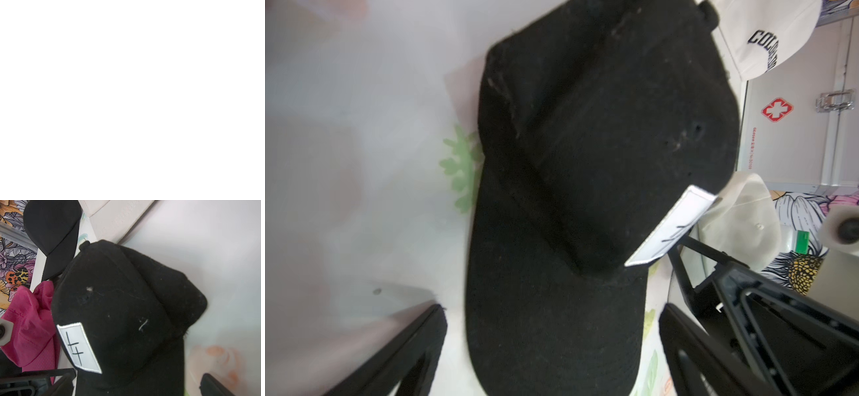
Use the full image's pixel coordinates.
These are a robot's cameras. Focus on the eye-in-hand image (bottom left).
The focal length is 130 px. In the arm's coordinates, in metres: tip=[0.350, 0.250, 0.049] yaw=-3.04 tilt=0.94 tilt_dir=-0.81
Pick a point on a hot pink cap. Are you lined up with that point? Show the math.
Hot pink cap: at (32, 326)
Spot straight below the gripper: (157, 371)
Gap right in the image ~ -0.236 m
Gap up in the image ~ 0.042 m
Image right, in the arm's axes = (cos(yaw), sin(yaw)) = (cos(-3.04), sin(-3.04)) = (-0.995, -0.101)
Image up, in the arm's axes = (-sin(yaw), cos(yaw)) = (0.101, -0.995)
Move = gap right * image right + gap up * image up = -0.236 * (-0.995, -0.101) + 0.042 * (0.101, -0.995) = (0.239, -0.018) m
Target = tip + move = (0.350, 0.250) + (0.239, -0.018) = (0.589, 0.232) m
Distance to move = sqrt(0.239**2 + (-0.018)**2) = 0.240 m
Lined up (within 0.02 m)? 0.240 >= 0.02, so no
